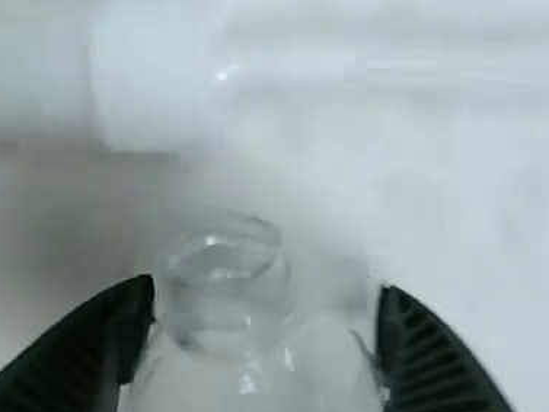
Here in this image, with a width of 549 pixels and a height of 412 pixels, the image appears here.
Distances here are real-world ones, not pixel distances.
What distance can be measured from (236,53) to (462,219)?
5.5 cm

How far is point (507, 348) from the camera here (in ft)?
0.473

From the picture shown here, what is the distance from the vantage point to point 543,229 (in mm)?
133

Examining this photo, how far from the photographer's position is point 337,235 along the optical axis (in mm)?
132

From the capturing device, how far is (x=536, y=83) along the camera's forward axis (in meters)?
0.121

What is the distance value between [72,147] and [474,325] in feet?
0.294

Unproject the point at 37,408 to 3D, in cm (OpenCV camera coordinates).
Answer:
(-3.5, 3.0, 9.4)

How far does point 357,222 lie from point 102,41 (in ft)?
0.194

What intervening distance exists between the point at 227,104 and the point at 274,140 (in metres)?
0.011

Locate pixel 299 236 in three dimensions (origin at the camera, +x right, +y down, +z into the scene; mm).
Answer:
(5, 6, 131)

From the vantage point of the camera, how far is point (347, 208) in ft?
0.425

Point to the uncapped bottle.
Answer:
(248,392)

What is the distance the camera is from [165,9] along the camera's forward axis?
0.103m

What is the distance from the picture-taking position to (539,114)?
12.3cm

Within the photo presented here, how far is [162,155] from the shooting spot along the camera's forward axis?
122 millimetres
